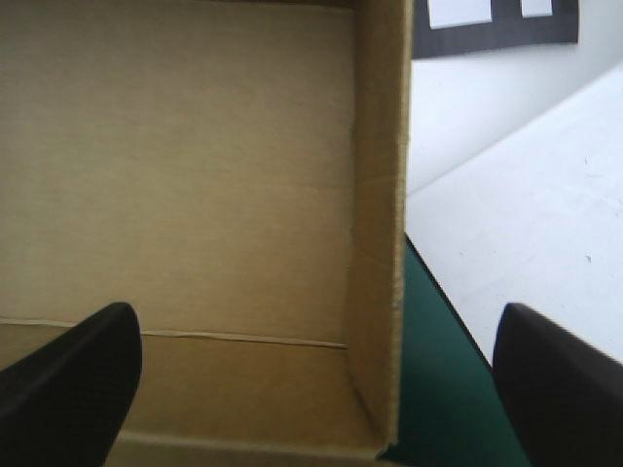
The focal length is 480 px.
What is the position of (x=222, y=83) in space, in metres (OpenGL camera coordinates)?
(-0.047, 0.068, -0.259)

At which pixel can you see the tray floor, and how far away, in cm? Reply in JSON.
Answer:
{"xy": [196, 175], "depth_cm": 26.3}

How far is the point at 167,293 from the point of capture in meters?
0.262

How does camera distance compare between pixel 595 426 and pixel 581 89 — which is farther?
pixel 581 89

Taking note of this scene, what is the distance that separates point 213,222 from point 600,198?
210mm

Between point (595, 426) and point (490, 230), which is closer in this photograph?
point (595, 426)

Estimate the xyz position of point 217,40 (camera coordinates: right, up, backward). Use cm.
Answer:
(-5.1, 9.3, -26.3)

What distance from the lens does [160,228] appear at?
263 millimetres

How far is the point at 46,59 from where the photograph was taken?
265mm

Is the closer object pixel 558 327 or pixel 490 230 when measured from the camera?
pixel 558 327

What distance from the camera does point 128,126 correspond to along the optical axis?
26.4 cm

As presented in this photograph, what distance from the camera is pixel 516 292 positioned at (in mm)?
262

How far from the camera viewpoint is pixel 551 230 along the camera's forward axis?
0.862ft

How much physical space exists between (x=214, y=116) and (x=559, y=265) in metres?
0.203

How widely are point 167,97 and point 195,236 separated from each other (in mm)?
77

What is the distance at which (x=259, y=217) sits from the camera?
0.262m

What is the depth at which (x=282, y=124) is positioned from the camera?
0.263 metres

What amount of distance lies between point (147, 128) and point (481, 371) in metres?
0.223

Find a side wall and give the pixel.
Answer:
(380, 195)
